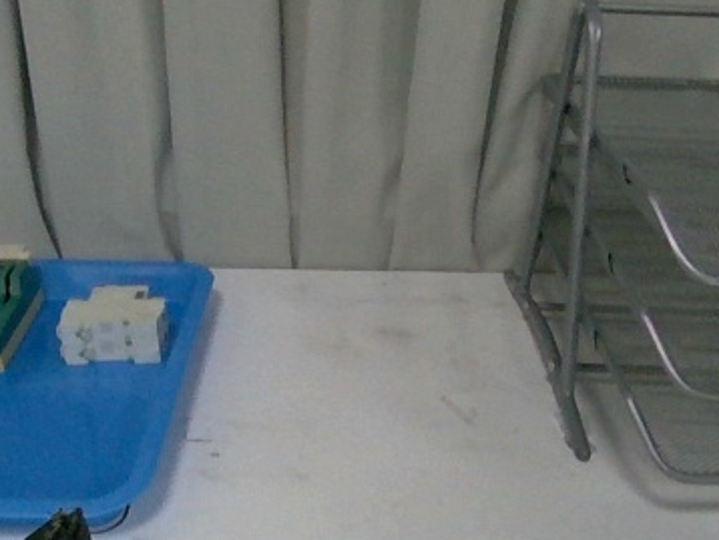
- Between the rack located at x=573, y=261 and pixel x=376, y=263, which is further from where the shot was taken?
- Given pixel x=376, y=263 and the rack located at x=573, y=261, the farther one from the lens is pixel x=376, y=263.
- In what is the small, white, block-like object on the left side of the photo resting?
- In a blue tray
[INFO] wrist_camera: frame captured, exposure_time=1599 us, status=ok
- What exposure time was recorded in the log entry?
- The recorded exposure time was 1599 us.
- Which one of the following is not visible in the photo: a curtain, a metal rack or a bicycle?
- Bicycle
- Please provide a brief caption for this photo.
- Tray and metal rack before a curtain
